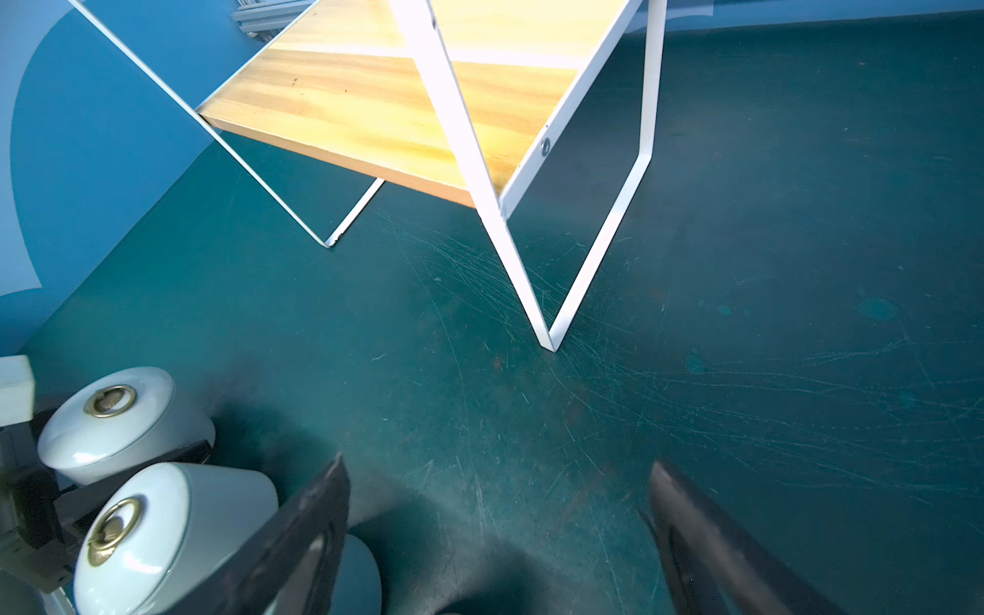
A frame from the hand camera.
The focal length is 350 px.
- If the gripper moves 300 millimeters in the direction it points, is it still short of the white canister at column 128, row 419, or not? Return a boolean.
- false
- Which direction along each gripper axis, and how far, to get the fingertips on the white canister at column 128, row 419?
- left: 26.3 centimeters, down: 9.9 centimeters and forward: 12.0 centimeters
